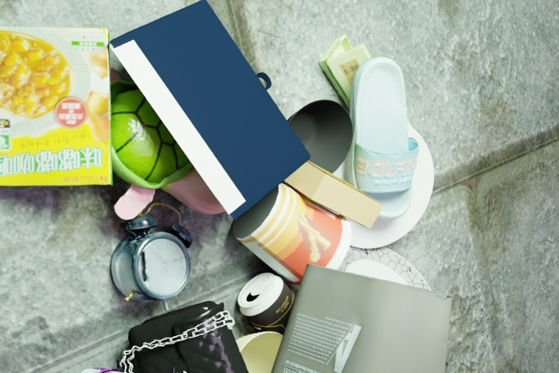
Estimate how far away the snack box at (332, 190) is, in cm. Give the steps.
Edges: (294, 171), (377, 218)
Actual size ≈ 13.4 cm
Apparent size = sqrt((377 - 294)^2 + (218 - 171)^2) = 95 px
Focal length ≈ 690 px
Distance from the camera = focal length * actual size / apparent size = 690 * 13.4 / 95 = 97.3 cm
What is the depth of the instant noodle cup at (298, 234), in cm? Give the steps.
Edges: (259, 201), (338, 268)
Actual size ≈ 14.2 cm
Apparent size = sqrt((338 - 259)^2 + (268 - 201)^2) = 104 px
Distance from the camera = focal length * actual size / apparent size = 690 * 14.2 / 104 = 94.2 cm
